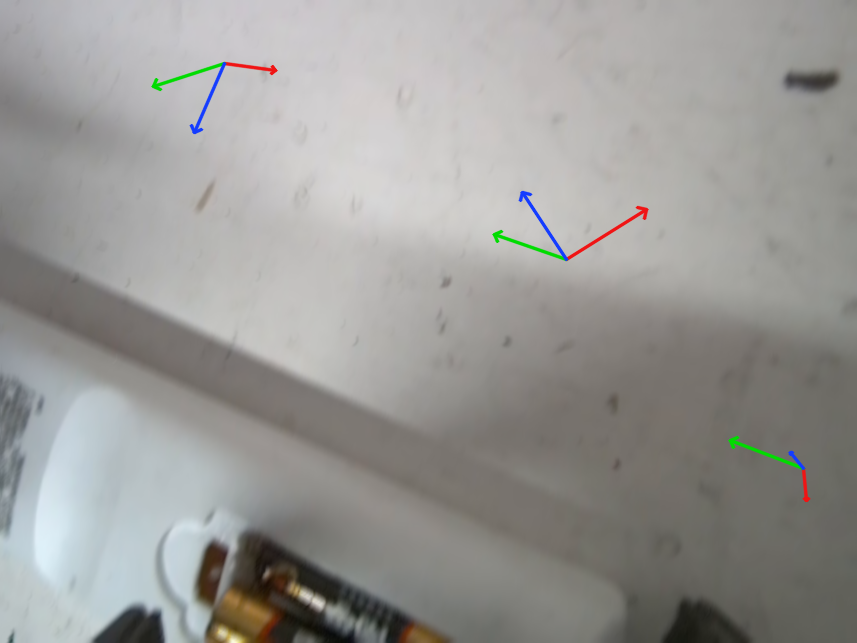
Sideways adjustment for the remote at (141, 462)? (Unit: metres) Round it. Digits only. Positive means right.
-0.06
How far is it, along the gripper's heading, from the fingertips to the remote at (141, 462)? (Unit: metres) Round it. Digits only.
0.03
